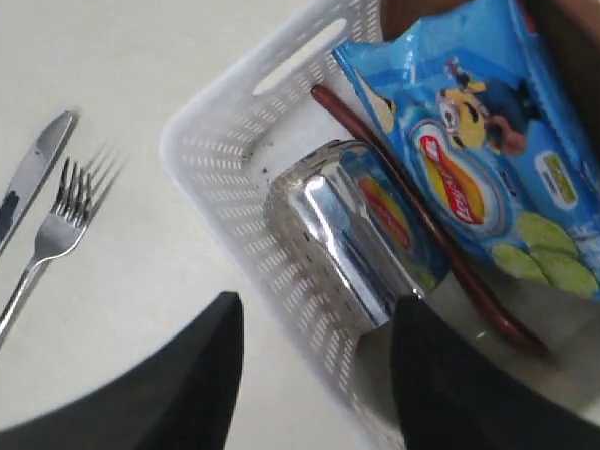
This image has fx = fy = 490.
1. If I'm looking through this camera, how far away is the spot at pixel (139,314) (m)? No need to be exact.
It's roughly 0.31 m from the lens.
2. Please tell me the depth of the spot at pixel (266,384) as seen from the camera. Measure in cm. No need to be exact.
Estimated at 30 cm.
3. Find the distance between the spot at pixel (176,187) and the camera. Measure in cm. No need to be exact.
About 30 cm from the camera.
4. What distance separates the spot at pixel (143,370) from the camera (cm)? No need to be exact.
About 8 cm from the camera.
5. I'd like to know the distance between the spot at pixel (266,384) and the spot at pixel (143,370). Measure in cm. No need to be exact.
Straight line: 23 cm.
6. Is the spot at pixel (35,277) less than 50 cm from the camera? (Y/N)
Y
